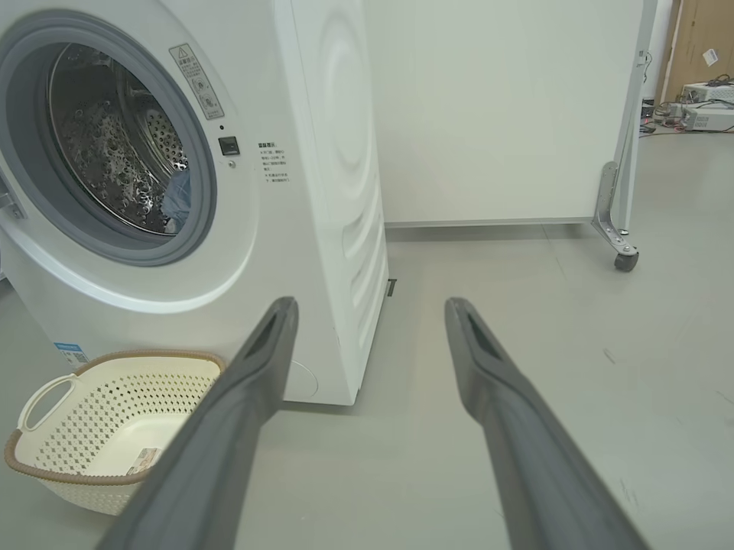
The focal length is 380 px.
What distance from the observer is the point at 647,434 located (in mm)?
572

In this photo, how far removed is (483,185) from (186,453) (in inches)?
43.42

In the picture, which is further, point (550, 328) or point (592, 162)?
point (592, 162)

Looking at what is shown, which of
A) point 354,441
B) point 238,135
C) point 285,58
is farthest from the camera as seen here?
point 354,441

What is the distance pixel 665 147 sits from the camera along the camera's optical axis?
1847 mm

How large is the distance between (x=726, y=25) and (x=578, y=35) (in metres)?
2.452

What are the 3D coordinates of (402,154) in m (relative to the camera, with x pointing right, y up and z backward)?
(0.095, 0.329, -1.054)

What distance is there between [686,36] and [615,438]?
9.772 ft

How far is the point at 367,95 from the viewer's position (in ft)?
2.643

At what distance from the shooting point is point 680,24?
2.344 metres

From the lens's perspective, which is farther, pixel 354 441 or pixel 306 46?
pixel 354 441

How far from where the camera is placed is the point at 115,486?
0.446 m

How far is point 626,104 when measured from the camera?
0.918m

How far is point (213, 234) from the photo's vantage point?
52.9 centimetres

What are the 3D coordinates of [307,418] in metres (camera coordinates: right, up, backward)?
(-0.110, -0.264, -0.663)

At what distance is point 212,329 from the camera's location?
0.596 metres

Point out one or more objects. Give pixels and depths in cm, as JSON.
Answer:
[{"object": "castor leg", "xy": [620, 244], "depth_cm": 97.2}]

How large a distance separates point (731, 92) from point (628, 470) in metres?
2.776
